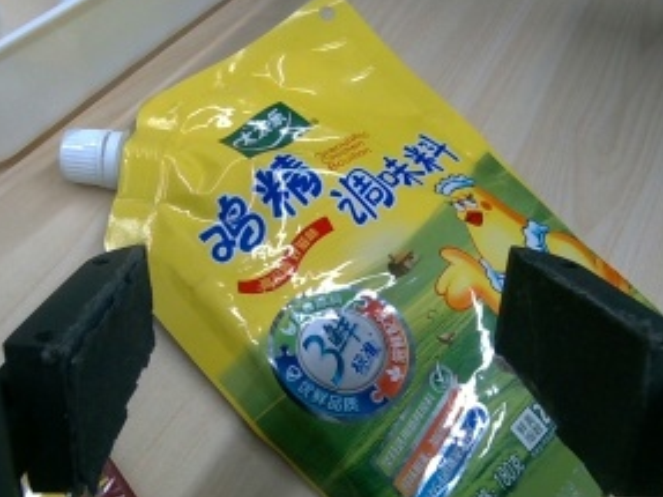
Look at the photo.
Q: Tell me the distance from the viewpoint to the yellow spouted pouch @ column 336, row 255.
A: 16.6 cm
